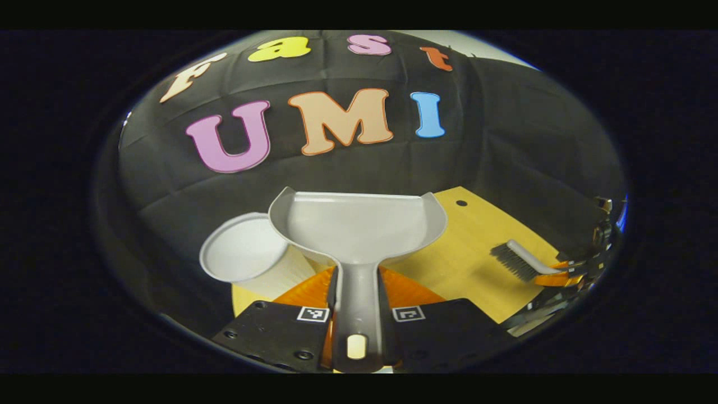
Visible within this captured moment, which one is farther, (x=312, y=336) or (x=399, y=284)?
(x=399, y=284)

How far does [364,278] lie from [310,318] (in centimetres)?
6.2

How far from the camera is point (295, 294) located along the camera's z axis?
0.089m

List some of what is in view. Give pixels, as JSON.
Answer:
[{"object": "tabletop", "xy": [465, 252]}, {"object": "dustpan", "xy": [359, 224]}, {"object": "white cup", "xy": [247, 252]}]

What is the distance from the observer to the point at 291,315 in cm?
6.3

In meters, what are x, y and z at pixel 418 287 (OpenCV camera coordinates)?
(0.038, 0.060, 0.099)

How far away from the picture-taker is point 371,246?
0.578 feet

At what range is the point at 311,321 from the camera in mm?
60

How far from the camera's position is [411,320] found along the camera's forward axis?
0.198 ft

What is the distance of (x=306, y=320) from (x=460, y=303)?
0.243 feet

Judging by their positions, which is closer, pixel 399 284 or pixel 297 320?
pixel 297 320

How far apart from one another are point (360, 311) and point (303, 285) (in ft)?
0.133

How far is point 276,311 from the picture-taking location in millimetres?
64

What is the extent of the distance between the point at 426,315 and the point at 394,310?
15 millimetres

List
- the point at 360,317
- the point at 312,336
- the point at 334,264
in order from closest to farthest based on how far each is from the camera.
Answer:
1. the point at 312,336
2. the point at 360,317
3. the point at 334,264

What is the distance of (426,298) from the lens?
0.086 metres

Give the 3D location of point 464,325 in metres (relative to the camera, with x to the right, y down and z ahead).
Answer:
(0.045, 0.058, 0.049)

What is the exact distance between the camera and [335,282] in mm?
106
